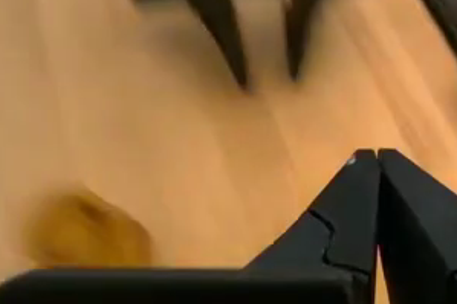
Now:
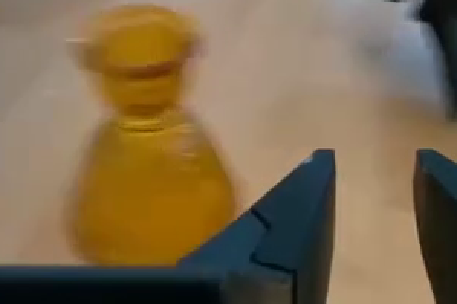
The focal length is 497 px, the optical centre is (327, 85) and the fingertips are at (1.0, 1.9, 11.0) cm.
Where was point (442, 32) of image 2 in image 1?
[217, 35]
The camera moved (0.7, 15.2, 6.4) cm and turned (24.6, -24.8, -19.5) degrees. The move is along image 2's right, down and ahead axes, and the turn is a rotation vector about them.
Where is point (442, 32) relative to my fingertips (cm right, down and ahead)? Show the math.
Same point in image 1: (217, 35)
Lens distortion: small
Corrected for the turn = (217, 35) rotated by (-24.6, 24.8, 19.5) degrees = (420, 256)
Shift in y = 256 - 32 = 224 px
Pixels from centre = 256 - 85 = 171 px
Depth = (focal length × move down - pixels from centre × move ahead) / shift = (497 × 15.2 - 171 × 6.4) / 224 = (7554.4 - 1094.4) / 224 = 6460 / 224 = 28.8 cm
Right of the camera = (x - centre x) × depth / focal length = (442 - 327) × 28.8 / 497 = 6.7 cm
Down from the camera = (y - centre y) × depth / focal length = (32 - 85) × 28.8 / 497 = -3.1 cm
From the fingertips = (right, down, depth) - fingertips = (6.7, -3.1, 28.8) - (1.0, 1.9, 11.0) = (5.7, -5.0, 17.8) cm
Is that point where the fingertips would close? no
